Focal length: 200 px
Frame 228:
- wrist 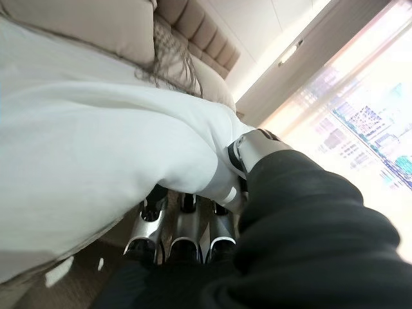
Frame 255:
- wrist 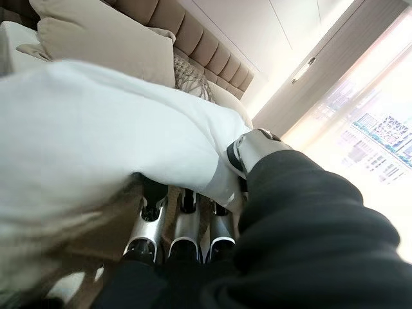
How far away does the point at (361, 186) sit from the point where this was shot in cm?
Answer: Roughly 193.4 cm from the viewpoint.
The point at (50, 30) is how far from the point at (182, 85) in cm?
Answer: About 64.5 cm, straight-line.
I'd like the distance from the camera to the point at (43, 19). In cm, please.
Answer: 68.0 cm.
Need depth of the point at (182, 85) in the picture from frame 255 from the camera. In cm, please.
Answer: The camera is 118.9 cm from the point at (182, 85) in the picture from frame 255.
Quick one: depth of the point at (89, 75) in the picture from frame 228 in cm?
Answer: Approximately 67.9 cm.
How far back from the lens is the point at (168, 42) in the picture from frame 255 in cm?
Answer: 111.7 cm from the camera.
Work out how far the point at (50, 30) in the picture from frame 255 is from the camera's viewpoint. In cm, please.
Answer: Looks like 68.6 cm.
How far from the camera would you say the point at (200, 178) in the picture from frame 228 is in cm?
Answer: About 10.8 cm from the camera.
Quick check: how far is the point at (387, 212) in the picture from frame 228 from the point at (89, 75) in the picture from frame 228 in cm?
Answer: Best guess: 243.3 cm.
